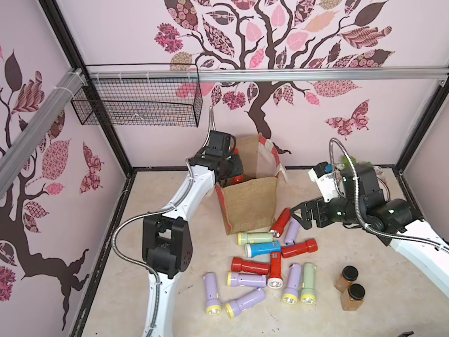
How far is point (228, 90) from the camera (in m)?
1.02
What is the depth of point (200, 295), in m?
0.89
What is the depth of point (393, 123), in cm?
115.2
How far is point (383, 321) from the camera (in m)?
0.84
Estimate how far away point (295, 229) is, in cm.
101.3
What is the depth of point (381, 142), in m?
1.21
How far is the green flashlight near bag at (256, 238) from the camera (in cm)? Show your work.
True size ≈ 12.2 cm
Edge pixels: (238, 238), (273, 238)
Size in pixels = 273 − 238 = 35 px
Focal length ≈ 290 px
Depth = focal length × true size / size in pixels = 290 × 12.2 / 35 = 101.1 cm
